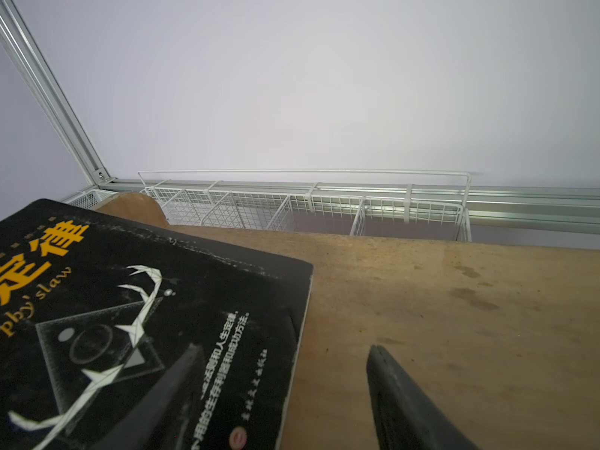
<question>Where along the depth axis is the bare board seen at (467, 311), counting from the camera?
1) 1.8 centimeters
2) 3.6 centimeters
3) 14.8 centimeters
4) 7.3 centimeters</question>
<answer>3</answer>
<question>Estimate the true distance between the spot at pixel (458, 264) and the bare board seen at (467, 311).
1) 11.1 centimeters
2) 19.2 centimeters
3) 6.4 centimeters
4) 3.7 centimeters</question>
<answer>4</answer>
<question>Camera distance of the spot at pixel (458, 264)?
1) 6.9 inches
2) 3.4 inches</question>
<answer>1</answer>
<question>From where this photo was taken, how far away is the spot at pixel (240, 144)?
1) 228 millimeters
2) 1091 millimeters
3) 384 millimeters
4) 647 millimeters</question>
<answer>3</answer>
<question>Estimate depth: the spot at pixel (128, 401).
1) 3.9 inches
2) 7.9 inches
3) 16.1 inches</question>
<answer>1</answer>
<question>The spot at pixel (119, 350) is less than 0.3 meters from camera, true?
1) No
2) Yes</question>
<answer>2</answer>
